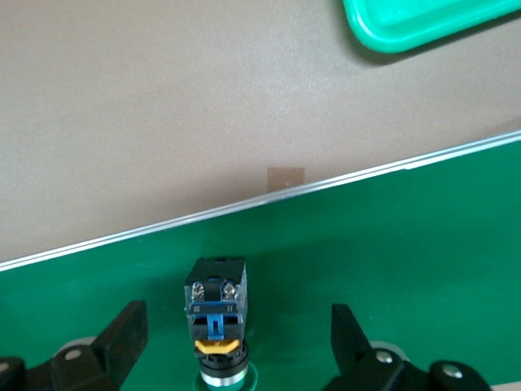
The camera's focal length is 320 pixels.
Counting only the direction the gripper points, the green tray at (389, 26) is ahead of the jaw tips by 7.3cm.
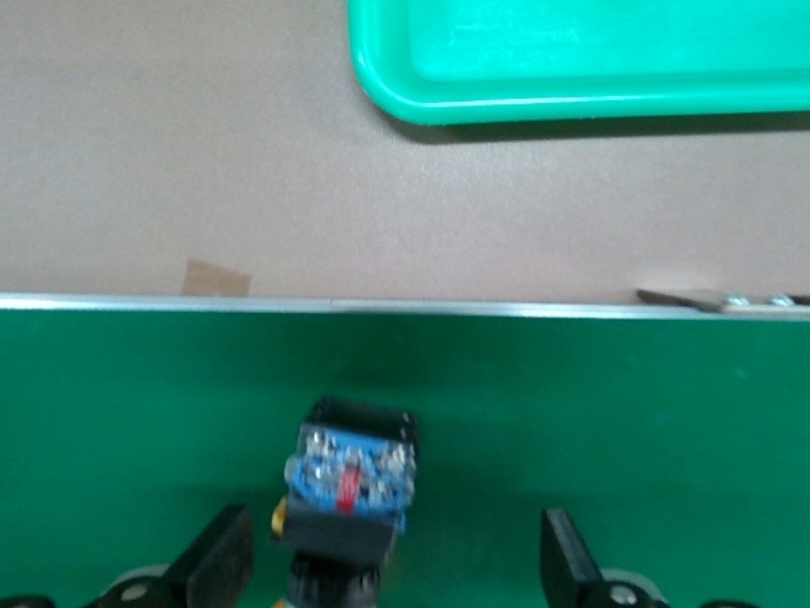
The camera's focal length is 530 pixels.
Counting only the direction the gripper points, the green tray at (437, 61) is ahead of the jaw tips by 7.4cm.
